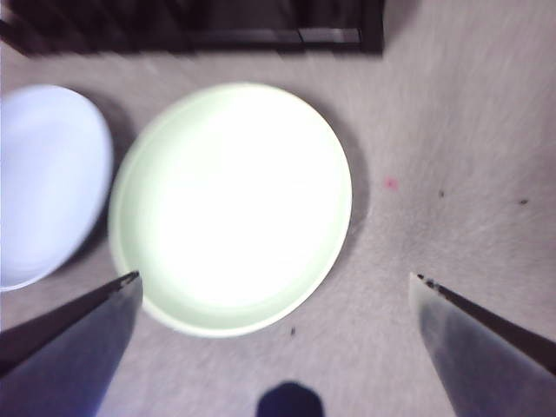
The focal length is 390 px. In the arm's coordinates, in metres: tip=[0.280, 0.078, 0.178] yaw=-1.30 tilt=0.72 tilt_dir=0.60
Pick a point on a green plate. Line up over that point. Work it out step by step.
Green plate: pixel (231, 209)
Going straight down, the gripper lands at: (343, 308)
Gap right in the picture ≈ -0.090 m
Gap up in the picture ≈ 0.080 m
Picture right, in the arm's axes = (cos(yaw), sin(yaw)) = (cos(-1.30), sin(-1.30)) = (0.267, -0.964)
Picture up, in the arm's axes = (-sin(yaw), cos(yaw)) = (0.964, 0.267)
Move = gap right · picture right + gap up · picture up = -0.090 · (0.267, -0.964) + 0.080 · (0.964, 0.267) = (0.053, 0.108) m
New position = tip + move = (0.280, 0.078) + (0.053, 0.108) = (0.333, 0.186) m
Length of the move = √(0.053² + 0.108²) = 0.120 m
Lined up to begin with (within 0.02 m)? 0.120 ≥ 0.02, so no
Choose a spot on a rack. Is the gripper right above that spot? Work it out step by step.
Rack: pixel (200, 26)
Going straight down, the gripper lands at: (343, 308)
Gap right in the picture ≈ -0.125 m
Gap up in the picture ≈ 0.259 m
Picture right, in the arm's axes = (cos(yaw), sin(yaw)) = (cos(-1.30), sin(-1.30)) = (0.267, -0.964)
Picture up, in the arm's axes = (-sin(yaw), cos(yaw)) = (0.964, 0.267)
Move = gap right · picture right + gap up · picture up = -0.125 · (0.267, -0.964) + 0.259 · (0.964, 0.267) = (0.216, 0.190) m
New position = tip + move = (0.280, 0.078) + (0.216, 0.190) = (0.496, 0.268) m
Length of the move = √(0.216² + 0.190²) = 0.288 m
Lined up (within 0.02 m)? 0.288 ≥ 0.02, so no
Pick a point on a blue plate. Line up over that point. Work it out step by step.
Blue plate: pixel (43, 182)
Going straight down, the gripper lands at: (343, 308)
Gap right in the picture ≈ -0.290 m
Gap up in the picture ≈ 0.120 m
Picture right, in the arm's axes = (cos(yaw), sin(yaw)) = (cos(-1.30), sin(-1.30)) = (0.267, -0.964)
Picture up, in the arm's axes = (-sin(yaw), cos(yaw)) = (0.964, 0.267)
Move = gap right · picture right + gap up · picture up = -0.290 · (0.267, -0.964) + 0.120 · (0.964, 0.267) = (0.038, 0.312) m
New position = tip + move = (0.280, 0.078) + (0.038, 0.312) = (0.318, 0.390) m
Length of the move = √(0.038² + 0.312²) = 0.314 m
Lined up to begin with (within 0.02 m)? 0.314 ≥ 0.02, so no
